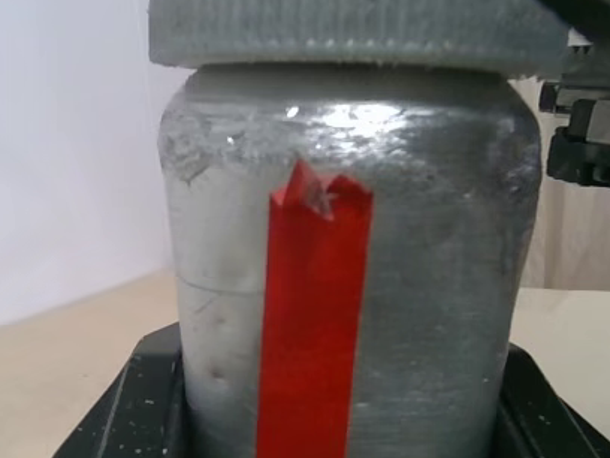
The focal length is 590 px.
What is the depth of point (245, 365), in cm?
6.2
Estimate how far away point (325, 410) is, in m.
0.061
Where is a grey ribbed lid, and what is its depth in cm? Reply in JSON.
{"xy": [384, 5], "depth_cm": 5.3}
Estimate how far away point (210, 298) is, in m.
0.063
